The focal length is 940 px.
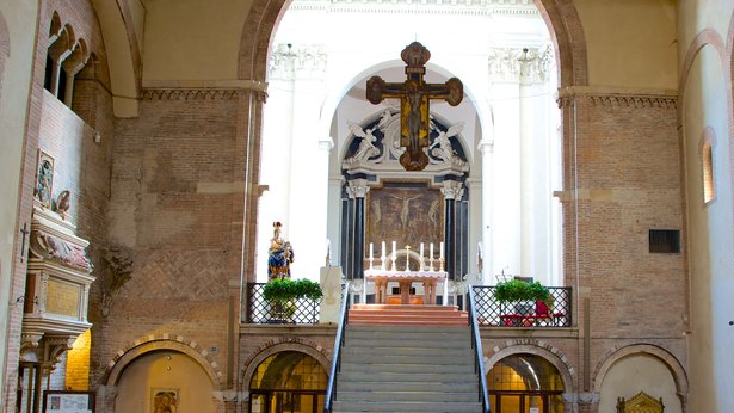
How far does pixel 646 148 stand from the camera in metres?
19.7

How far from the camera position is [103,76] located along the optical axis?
1961 cm

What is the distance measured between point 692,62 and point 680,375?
254 inches

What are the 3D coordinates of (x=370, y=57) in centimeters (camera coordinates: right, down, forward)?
(12, -446, 2828)

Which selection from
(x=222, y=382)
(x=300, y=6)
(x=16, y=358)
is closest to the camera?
(x=16, y=358)

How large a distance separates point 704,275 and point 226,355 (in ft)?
31.7

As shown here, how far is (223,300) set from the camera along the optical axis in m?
19.2

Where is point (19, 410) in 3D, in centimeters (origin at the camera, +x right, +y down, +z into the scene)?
(-592, 348, 1627)

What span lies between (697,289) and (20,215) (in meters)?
12.7

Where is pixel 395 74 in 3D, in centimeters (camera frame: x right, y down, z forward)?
(93, -423, 3022)

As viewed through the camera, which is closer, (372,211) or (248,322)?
(248,322)

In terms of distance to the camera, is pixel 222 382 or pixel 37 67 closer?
pixel 37 67

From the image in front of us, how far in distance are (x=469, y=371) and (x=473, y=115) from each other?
16.5m

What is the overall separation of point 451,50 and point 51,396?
16208 mm

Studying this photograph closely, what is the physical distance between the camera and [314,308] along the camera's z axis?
19.6 m

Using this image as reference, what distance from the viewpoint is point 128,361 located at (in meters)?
19.0

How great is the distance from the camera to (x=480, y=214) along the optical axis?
32.6 m

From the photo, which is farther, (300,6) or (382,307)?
(300,6)

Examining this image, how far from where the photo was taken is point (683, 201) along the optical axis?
19.4 m

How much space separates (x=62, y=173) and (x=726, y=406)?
41.8ft

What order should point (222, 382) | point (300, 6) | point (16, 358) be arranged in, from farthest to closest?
point (300, 6) → point (222, 382) → point (16, 358)

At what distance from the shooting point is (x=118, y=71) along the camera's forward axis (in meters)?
20.0

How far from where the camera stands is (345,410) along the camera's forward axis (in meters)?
16.4
